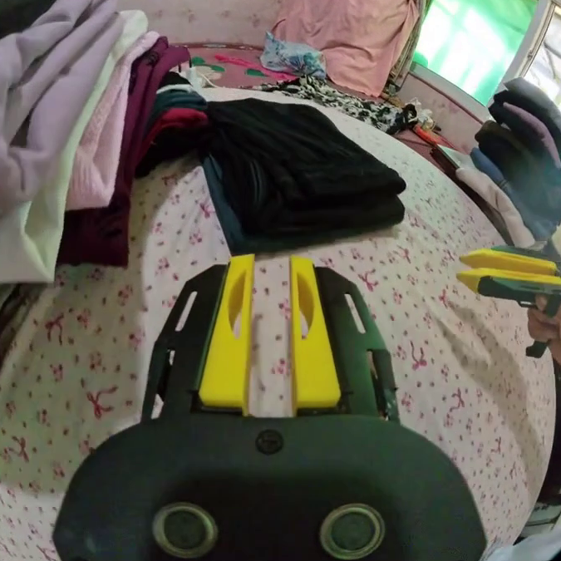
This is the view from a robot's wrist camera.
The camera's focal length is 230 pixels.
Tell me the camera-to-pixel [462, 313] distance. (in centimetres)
19 centimeters.
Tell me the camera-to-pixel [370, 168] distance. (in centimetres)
21 centimeters.
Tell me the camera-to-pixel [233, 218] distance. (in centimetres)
17 centimeters.
